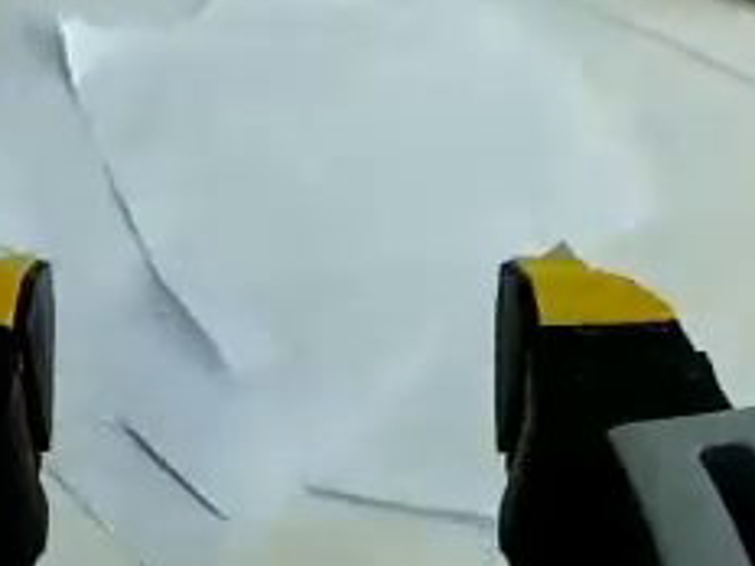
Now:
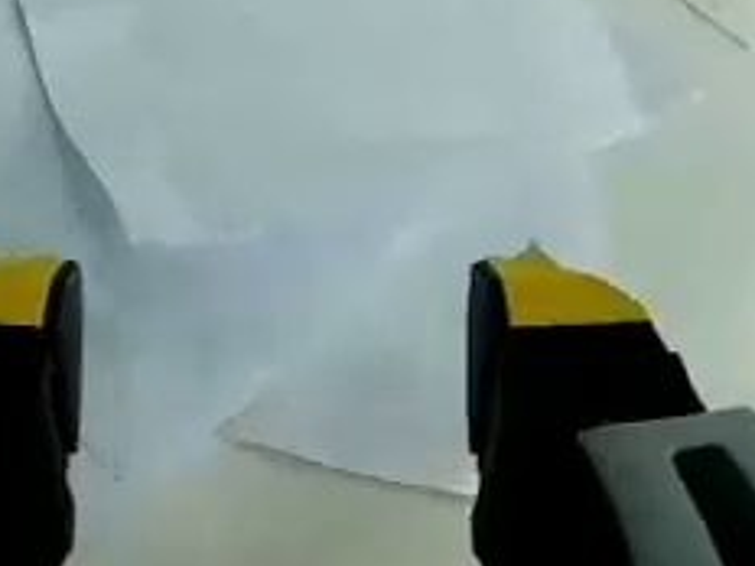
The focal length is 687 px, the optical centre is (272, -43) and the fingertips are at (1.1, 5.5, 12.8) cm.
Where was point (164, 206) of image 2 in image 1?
[254, 343]
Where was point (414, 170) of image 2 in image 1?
[450, 280]
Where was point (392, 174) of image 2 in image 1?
[437, 282]
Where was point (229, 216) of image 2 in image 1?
[303, 337]
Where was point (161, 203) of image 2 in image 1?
[248, 337]
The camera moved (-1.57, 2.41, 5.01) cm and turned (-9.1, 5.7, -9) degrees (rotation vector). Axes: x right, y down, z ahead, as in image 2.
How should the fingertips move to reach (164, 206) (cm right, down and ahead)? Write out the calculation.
In image 1: (254, 343)
Lens distortion: too large to triangulate
Estimated depth ~ 14.3 cm
Right of the camera ~ -2.4 cm
Down from the camera ~ 5.5 cm
From the fingertips = (right, down, depth) - fingertips = (-2.4, 5.5, 14.3) - (1.1, 5.5, 12.8) = (-3.5, 0.0, 1.5) cm
Between the fingers? no
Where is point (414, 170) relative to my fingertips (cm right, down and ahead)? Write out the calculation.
In image 1: (450, 280)
Lens distortion: too large to triangulate
Estimated depth ~ 18.3 cm
Right of the camera ~ 4.0 cm
Down from the camera ~ 6.0 cm
From the fingertips = (right, down, depth) - fingertips = (4.0, 6.0, 18.3) - (1.1, 5.5, 12.8) = (2.9, 0.5, 5.5) cm
Between the fingers? no
